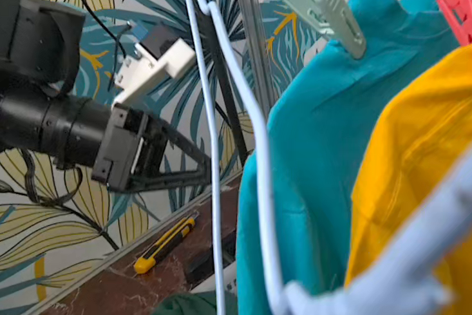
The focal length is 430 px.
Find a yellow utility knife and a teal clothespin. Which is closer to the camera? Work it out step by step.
Yellow utility knife: at (179, 230), depth ≈ 82.1 cm
Teal clothespin: at (320, 8), depth ≈ 22.1 cm
Depths: 22.1 < 82.1
Closer: teal clothespin
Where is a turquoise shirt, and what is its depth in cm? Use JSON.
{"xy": [325, 115], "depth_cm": 23.6}
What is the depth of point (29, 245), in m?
0.776
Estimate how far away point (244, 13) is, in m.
1.018
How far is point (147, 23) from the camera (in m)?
0.859
